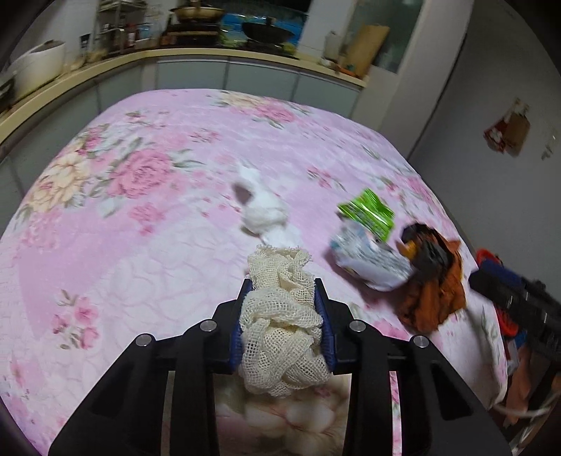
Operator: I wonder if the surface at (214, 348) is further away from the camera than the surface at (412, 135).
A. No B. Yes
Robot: A. No
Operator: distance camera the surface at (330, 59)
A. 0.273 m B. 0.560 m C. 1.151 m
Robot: C. 1.151 m
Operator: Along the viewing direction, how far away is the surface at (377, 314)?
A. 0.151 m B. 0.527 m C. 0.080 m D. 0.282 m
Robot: A. 0.151 m
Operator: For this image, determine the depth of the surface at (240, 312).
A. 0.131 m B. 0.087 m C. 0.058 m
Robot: B. 0.087 m
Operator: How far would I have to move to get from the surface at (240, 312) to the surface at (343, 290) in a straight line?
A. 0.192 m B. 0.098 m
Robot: B. 0.098 m
